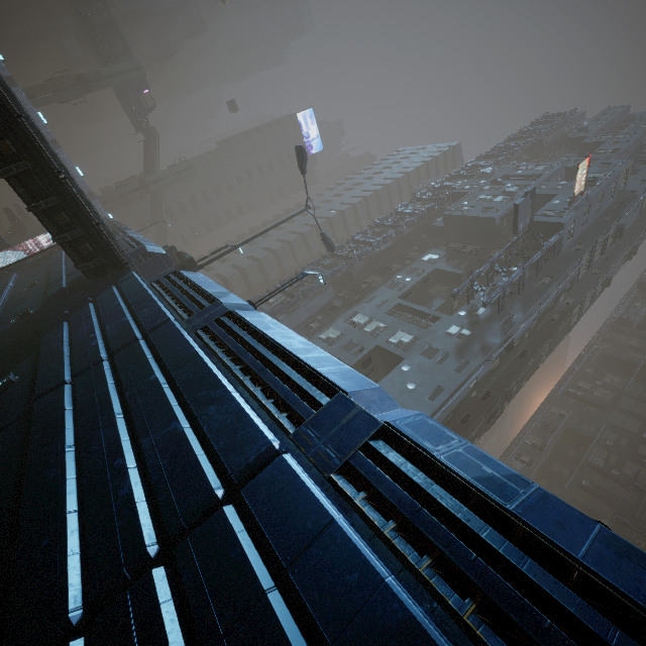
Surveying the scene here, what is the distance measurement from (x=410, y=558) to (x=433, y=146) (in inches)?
3374

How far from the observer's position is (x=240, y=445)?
4.77m

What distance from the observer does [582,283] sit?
112 ft

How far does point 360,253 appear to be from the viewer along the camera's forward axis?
3553 centimetres

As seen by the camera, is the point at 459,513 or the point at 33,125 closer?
the point at 459,513

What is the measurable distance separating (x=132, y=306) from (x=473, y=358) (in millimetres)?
21186

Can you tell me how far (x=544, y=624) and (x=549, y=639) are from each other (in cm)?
10

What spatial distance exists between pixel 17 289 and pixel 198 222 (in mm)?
58457

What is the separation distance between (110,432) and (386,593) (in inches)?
211

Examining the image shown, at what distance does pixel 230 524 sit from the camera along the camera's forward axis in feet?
12.8

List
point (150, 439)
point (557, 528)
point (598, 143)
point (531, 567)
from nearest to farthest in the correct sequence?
point (531, 567), point (557, 528), point (150, 439), point (598, 143)

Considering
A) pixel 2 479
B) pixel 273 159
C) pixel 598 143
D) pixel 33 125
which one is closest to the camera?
pixel 2 479

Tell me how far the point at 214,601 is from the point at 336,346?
994 inches

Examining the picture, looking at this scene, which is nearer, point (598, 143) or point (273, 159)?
point (598, 143)

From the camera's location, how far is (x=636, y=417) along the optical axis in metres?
39.9

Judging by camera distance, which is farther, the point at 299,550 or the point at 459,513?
the point at 459,513

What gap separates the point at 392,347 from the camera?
86.2 feet

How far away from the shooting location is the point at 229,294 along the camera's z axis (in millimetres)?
11406

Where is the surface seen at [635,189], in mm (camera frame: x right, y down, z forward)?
(33096, -14169, 34219)

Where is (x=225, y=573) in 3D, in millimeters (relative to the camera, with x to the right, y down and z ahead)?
(-1048, 2700, 3477)

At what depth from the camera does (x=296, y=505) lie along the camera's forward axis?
3.83 meters

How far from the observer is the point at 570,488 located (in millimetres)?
36281

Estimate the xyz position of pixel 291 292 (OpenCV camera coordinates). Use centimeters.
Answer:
(-352, -340, 3572)
